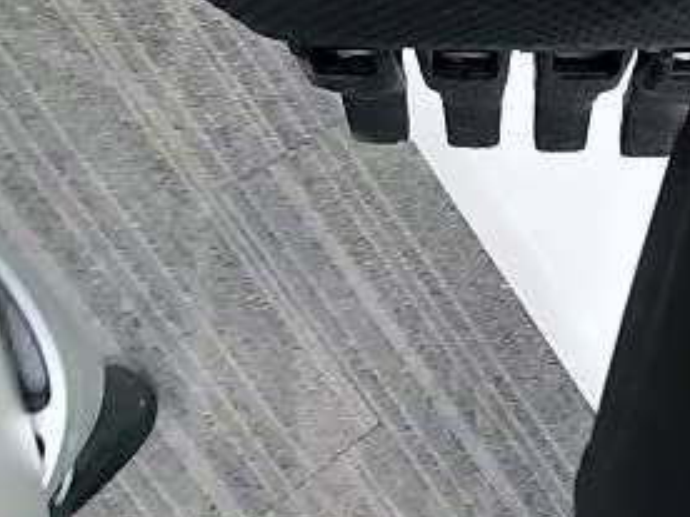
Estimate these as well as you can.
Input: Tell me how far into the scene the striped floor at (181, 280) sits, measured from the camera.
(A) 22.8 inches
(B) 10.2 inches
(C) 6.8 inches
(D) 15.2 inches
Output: (A)
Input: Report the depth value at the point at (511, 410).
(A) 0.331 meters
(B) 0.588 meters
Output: (B)
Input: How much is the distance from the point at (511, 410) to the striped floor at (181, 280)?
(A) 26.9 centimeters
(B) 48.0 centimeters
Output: (A)
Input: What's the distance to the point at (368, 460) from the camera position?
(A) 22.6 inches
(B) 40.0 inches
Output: (A)
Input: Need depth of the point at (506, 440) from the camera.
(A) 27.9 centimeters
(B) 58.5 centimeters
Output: (B)
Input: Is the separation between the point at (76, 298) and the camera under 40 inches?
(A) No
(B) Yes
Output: (B)
